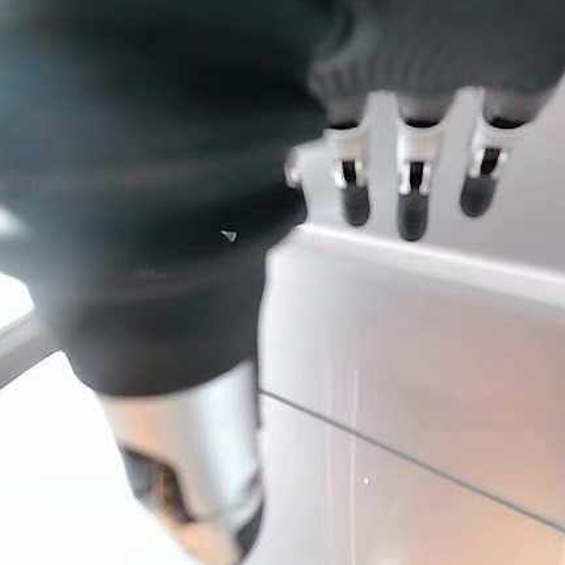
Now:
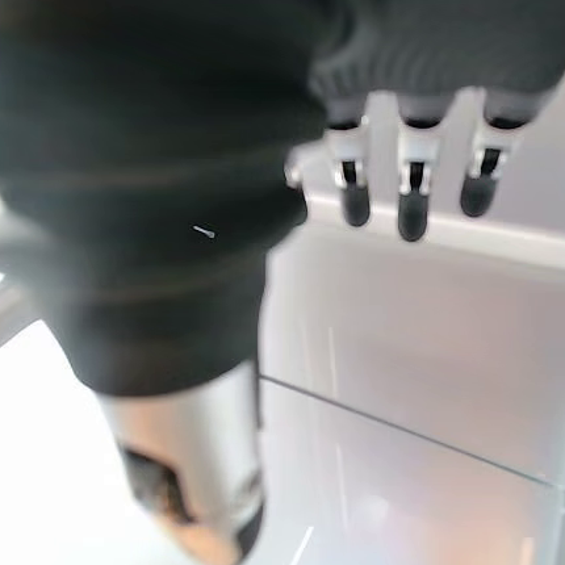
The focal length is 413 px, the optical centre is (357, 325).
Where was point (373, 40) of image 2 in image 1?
on the gripper
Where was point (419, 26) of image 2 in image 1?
on the gripper
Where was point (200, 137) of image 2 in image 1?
on the gripper
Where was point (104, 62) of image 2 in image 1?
on the gripper
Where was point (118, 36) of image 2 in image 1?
on the gripper
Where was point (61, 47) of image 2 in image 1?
on the gripper
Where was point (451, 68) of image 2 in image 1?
on the gripper
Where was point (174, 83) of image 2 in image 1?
on the gripper
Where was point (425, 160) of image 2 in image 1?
on the gripper
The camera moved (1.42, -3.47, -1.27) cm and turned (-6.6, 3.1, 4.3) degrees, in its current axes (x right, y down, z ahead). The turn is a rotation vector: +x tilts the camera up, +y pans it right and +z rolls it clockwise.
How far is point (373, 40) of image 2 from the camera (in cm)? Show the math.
In image 1: it moves with the camera, so can't triangulate
Depth by eye ≈ 5.9 cm
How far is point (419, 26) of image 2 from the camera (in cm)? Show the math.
In image 1: it moves with the camera, so can't triangulate
Depth by eye ≈ 5.9 cm
